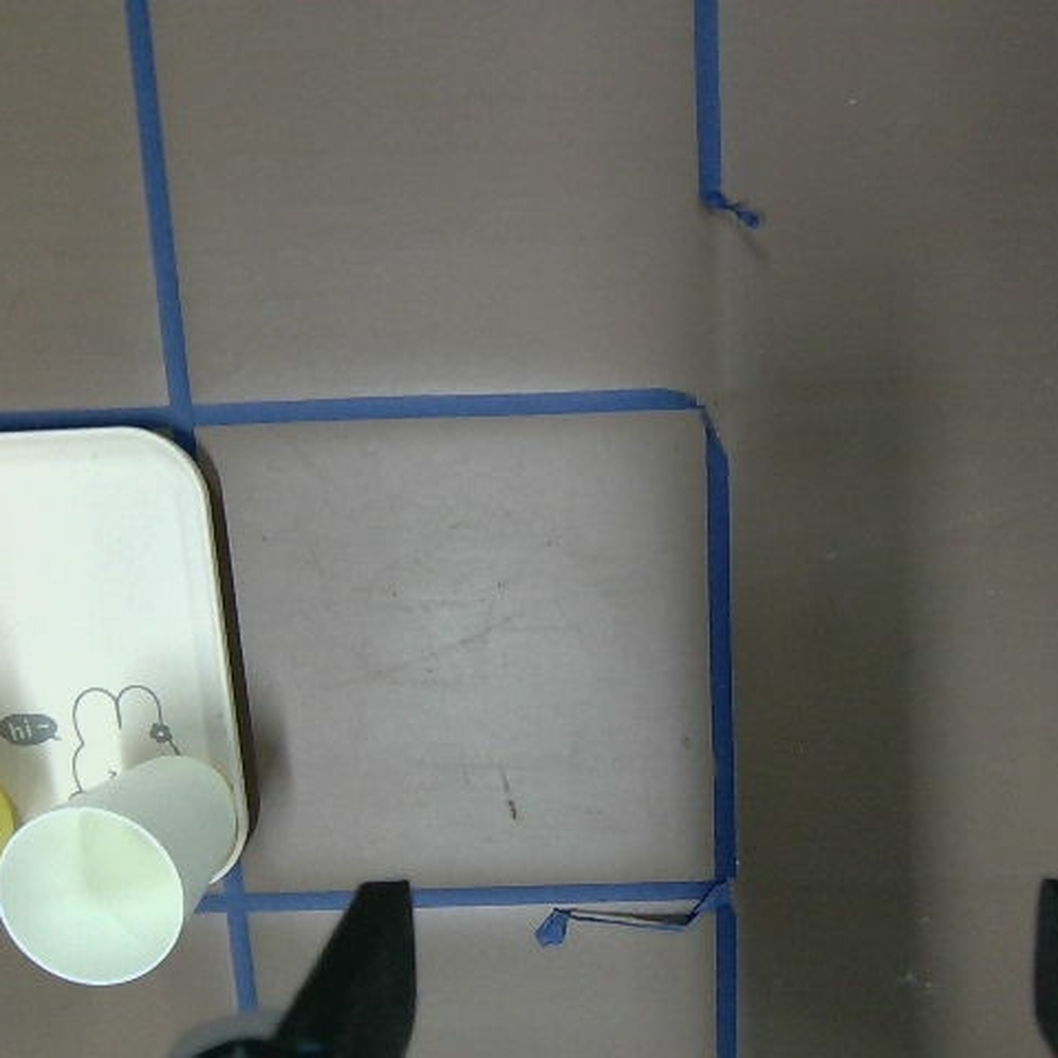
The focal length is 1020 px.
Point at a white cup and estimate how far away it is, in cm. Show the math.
Location: (104, 876)
Edges: (84, 794), (167, 953)
Apparent size = √((167 − 84)² + (953 − 794)²) = 179 px
Real size ≈ 7.4 cm
Distance = focal length × real size / apparent size = 1020 × 7.4 / 179 = 42.2 cm
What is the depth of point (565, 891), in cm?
50.0
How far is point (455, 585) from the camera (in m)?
0.474
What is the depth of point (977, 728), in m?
0.486
